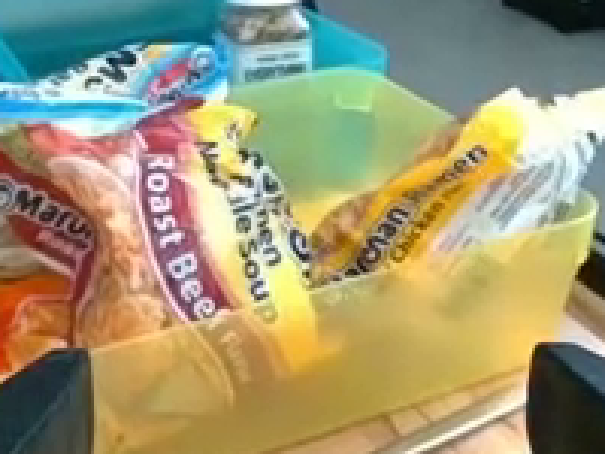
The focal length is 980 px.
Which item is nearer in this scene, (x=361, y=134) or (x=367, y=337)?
(x=367, y=337)

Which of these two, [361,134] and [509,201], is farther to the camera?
[361,134]

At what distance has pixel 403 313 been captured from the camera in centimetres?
34.1

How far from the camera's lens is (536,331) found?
38.4 centimetres

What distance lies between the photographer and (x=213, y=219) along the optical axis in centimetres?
31.0

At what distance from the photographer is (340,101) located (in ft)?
1.663

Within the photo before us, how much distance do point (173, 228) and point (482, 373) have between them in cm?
14.5

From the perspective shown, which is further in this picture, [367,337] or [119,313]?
[367,337]

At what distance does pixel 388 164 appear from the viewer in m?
0.502

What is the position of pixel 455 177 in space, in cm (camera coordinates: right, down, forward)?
(5.1, -1.7, 34.0)

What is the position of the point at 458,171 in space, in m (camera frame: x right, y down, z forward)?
(0.052, -0.019, 0.339)

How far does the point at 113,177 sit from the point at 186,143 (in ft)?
0.098

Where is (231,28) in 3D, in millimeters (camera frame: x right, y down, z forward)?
(-38, -104, 517)

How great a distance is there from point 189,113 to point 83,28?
0.385 metres

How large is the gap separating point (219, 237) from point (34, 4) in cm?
42.6

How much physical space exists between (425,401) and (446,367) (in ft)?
0.055

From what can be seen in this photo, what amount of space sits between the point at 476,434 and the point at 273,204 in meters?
0.116

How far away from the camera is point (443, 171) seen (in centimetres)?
34.3

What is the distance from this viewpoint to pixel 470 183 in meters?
0.338

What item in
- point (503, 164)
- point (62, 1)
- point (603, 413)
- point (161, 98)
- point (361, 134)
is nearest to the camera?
point (603, 413)

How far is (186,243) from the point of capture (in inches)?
11.97

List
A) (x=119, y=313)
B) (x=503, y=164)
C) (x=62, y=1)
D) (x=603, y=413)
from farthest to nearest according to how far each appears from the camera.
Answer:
(x=62, y=1) > (x=503, y=164) > (x=119, y=313) > (x=603, y=413)

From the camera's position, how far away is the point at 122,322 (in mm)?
301
